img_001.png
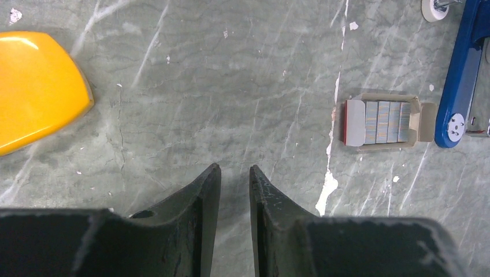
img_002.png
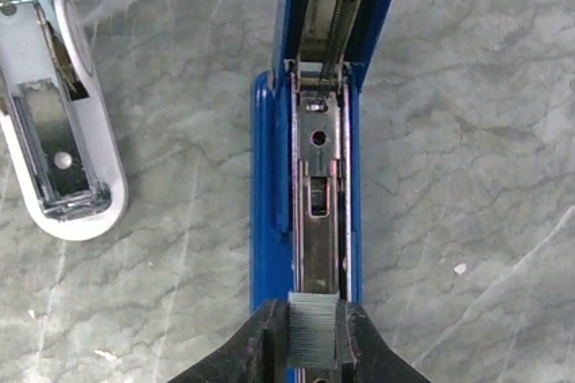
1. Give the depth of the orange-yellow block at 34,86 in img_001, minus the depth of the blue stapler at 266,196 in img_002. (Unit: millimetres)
-74 mm
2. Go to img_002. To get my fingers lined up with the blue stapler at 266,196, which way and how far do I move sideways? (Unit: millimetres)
Left 15 mm
